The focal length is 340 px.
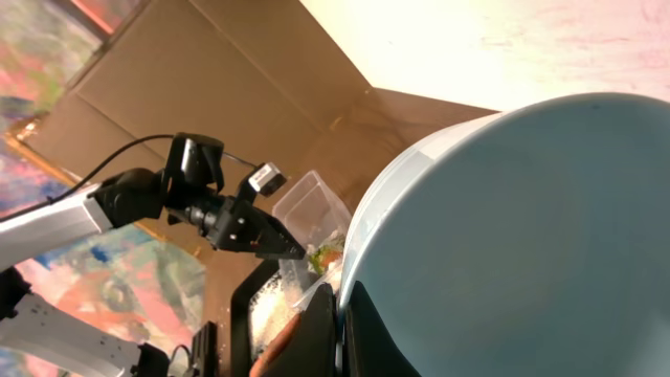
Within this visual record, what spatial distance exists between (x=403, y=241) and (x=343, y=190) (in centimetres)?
67.4

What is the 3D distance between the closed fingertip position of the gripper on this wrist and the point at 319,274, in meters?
0.50

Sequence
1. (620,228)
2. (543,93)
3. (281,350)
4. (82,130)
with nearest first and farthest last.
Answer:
(620,228) → (543,93) → (281,350) → (82,130)

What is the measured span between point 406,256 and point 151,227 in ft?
3.69

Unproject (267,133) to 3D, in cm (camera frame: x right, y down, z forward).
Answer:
(-20.1, -16.7, 106.3)

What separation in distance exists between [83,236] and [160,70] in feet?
2.05

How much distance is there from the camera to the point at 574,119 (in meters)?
0.10

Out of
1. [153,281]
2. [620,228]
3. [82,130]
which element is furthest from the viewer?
[153,281]

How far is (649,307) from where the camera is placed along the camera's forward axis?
12.4 centimetres

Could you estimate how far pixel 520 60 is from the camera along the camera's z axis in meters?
0.43

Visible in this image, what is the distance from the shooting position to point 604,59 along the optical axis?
33.7 centimetres

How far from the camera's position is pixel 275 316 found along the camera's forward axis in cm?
65.2

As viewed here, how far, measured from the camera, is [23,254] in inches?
17.10

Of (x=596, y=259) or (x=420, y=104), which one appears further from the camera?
(x=420, y=104)

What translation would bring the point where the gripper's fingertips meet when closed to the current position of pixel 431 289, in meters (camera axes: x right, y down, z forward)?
(0.039, 0.005, 0.036)

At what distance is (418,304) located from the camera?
0.13m

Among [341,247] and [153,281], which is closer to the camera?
[341,247]

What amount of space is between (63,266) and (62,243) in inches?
30.69

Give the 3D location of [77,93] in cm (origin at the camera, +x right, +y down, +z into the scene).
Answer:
(-67.1, -24.6, 88.8)

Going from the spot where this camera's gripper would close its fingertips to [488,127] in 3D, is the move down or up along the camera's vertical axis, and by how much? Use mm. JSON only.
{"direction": "up", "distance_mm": 49}

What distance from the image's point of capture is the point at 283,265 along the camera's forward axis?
1.905ft

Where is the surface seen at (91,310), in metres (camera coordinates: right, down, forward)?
(-0.790, 0.406, 1.105)

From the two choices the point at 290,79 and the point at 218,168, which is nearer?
the point at 218,168

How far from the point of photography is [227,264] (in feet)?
3.29

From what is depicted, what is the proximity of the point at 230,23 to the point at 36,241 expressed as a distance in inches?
28.76

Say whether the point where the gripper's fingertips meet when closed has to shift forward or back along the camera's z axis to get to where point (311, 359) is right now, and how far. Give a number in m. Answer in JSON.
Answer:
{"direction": "back", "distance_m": 0.035}

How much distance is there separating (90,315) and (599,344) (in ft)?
4.53
